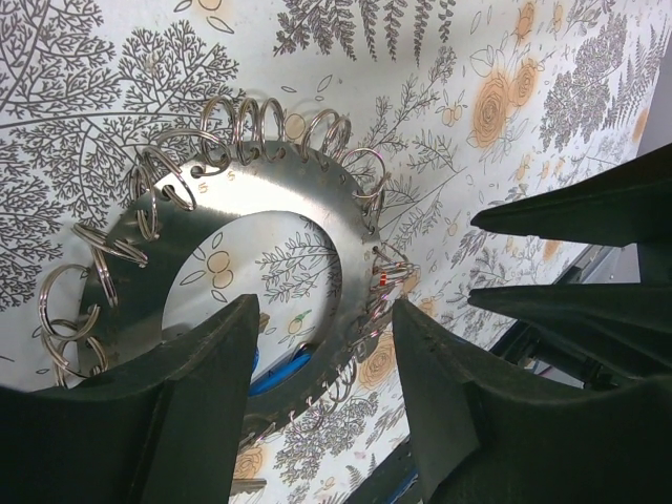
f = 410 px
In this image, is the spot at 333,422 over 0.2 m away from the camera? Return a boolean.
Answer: True
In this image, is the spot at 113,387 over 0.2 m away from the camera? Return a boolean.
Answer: False
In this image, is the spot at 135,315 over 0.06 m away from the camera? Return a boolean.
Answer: True
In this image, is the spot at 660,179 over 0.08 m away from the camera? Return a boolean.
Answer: True
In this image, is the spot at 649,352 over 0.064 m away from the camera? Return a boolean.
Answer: True
